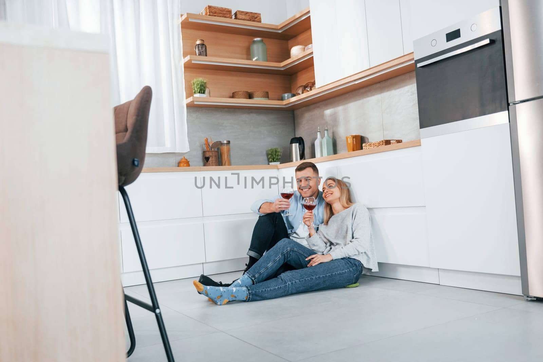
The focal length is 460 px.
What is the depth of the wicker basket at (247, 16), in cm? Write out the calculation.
Edge pixels: (233, 14), (261, 18)
Actual span: about 27.5 cm
Span in pixels = sqrt((261 - 233)^2 + (18 - 14)^2) = 28 px
Depth = focal length * actual span / span in pixels = 460 * 27.5 / 28 = 451.8 cm
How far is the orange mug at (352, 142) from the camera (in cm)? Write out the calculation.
Edge pixels: (353, 134), (353, 151)
Actual span: about 13.9 cm
Span in pixels = 151 - 134 = 17 px
Depth = focal length * actual span / span in pixels = 460 * 13.9 / 17 = 376.1 cm
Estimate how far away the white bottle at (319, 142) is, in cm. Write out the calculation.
Edge pixels: (318, 127), (319, 157)
Actual span: about 27.2 cm
Span in pixels = sqrt((319 - 318)^2 + (157 - 127)^2) = 30 px
Depth = focal length * actual span / span in pixels = 460 * 27.2 / 30 = 417.1 cm
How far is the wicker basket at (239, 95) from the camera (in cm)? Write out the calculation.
Edge pixels: (231, 94), (248, 94)
Actual span: about 16.3 cm
Span in pixels = 248 - 231 = 17 px
Depth = focal length * actual span / span in pixels = 460 * 16.3 / 17 = 441.1 cm
